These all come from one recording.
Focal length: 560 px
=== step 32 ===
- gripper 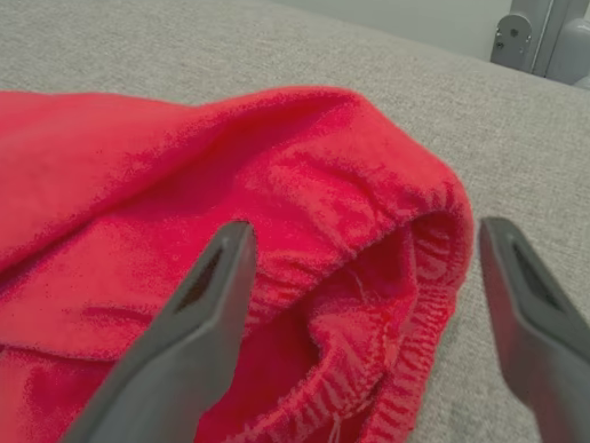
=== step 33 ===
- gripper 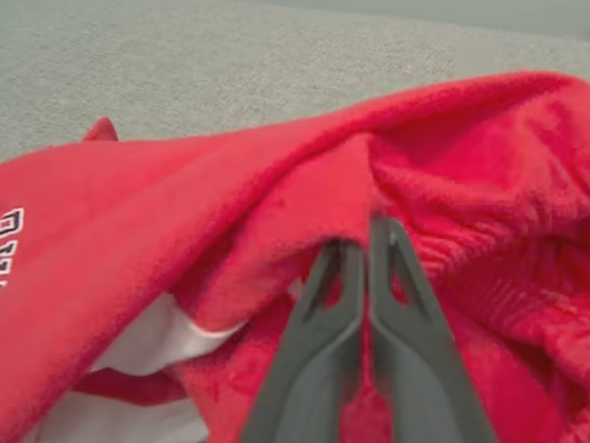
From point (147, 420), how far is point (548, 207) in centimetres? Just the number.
11.4
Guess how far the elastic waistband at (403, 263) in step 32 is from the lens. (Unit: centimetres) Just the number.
14.4
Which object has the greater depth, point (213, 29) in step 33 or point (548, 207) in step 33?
point (213, 29) in step 33
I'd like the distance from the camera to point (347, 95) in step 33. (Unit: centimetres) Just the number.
24.6
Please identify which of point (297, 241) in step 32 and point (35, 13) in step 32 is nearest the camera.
point (297, 241) in step 32
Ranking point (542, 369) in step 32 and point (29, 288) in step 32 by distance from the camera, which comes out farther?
point (29, 288) in step 32
